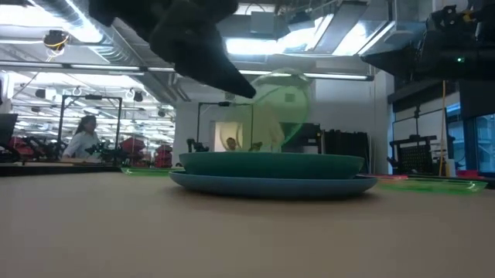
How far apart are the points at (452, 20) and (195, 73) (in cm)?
40.0
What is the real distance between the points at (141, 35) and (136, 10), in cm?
2.6
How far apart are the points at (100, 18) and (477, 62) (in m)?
0.536
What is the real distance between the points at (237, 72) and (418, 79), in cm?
39.4
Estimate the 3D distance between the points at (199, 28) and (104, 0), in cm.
12.1
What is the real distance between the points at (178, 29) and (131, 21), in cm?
11.3
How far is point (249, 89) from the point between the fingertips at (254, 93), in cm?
1.0
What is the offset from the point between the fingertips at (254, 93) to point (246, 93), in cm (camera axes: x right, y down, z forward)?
-0.9, 0.1, -0.6
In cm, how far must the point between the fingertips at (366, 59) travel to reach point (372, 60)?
1.3
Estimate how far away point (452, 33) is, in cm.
39.8
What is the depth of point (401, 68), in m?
0.434
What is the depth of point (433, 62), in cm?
35.6
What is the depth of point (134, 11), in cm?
28.2
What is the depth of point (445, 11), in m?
0.387
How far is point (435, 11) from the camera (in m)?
0.408
